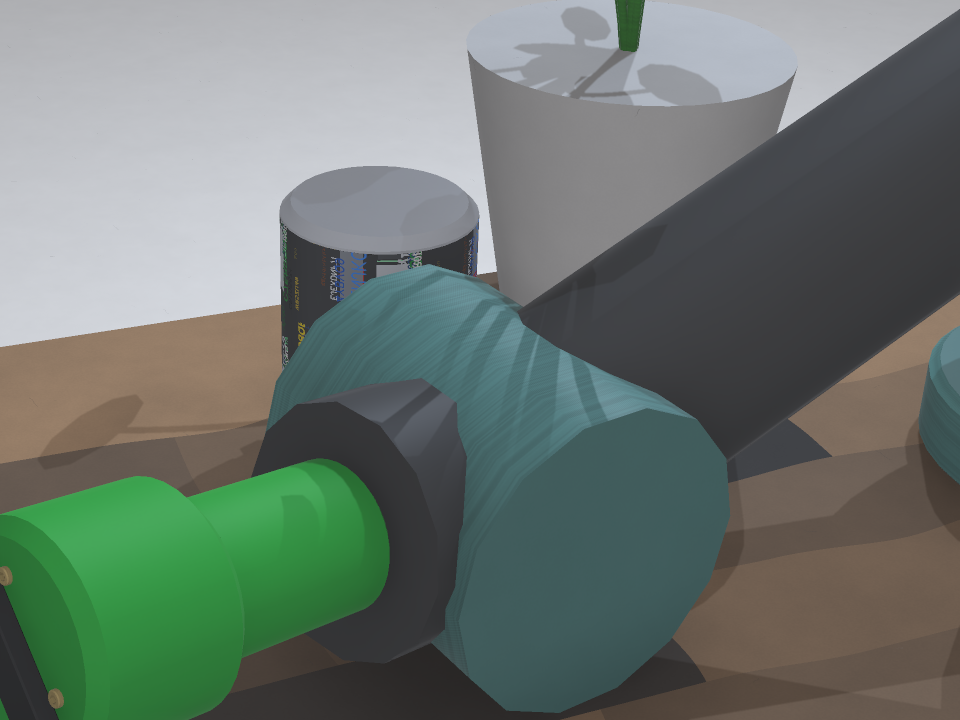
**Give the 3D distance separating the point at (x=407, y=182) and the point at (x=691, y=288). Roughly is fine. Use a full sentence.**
The distance from the point at (x=407, y=182) to the point at (x=691, y=288) is 15 cm.

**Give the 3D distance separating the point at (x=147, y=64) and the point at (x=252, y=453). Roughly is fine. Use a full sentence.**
The distance from the point at (x=147, y=64) to the point at (x=252, y=453) is 281 cm.

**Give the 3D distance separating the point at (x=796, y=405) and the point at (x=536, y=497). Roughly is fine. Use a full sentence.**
The distance from the point at (x=796, y=405) to the point at (x=536, y=497) is 12 cm.

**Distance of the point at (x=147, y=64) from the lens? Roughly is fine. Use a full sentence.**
Along the camera's viewing axis, the point at (x=147, y=64) is 339 cm out.

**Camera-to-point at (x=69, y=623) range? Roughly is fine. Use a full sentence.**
Looking through the camera, the point at (x=69, y=623) is about 44 cm away.

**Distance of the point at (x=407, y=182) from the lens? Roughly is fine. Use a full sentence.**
The distance between the camera and the point at (x=407, y=182) comes out to 67 cm.

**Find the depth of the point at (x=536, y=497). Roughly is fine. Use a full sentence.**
The range from the camera to the point at (x=536, y=497) is 52 cm.

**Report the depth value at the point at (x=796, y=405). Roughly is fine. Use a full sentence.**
The camera sees the point at (x=796, y=405) at a depth of 59 cm.

